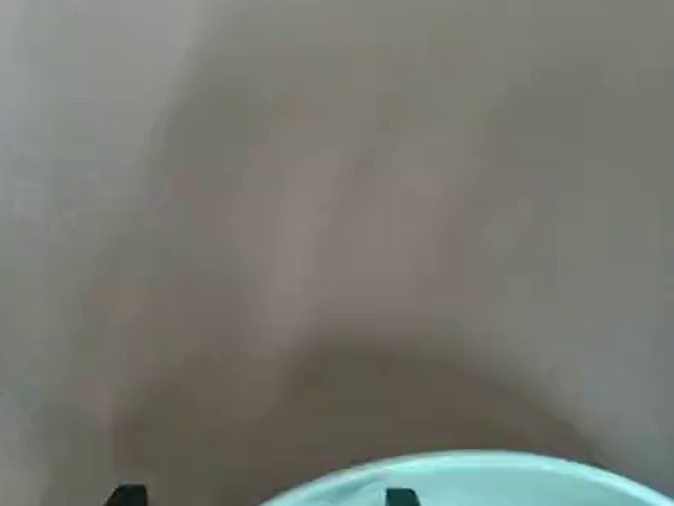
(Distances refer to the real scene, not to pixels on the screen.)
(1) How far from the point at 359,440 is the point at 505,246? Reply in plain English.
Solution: Roughly 6.3 centimeters in a straight line.
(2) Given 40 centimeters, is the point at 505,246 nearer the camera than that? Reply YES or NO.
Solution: YES
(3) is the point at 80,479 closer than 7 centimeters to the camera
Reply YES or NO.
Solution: NO
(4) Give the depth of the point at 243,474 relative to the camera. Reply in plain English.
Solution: About 16.1 centimeters from the camera.
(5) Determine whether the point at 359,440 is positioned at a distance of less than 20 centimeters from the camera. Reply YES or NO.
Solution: YES
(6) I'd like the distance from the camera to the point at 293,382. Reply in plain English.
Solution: Roughly 16.0 centimeters from the viewpoint.
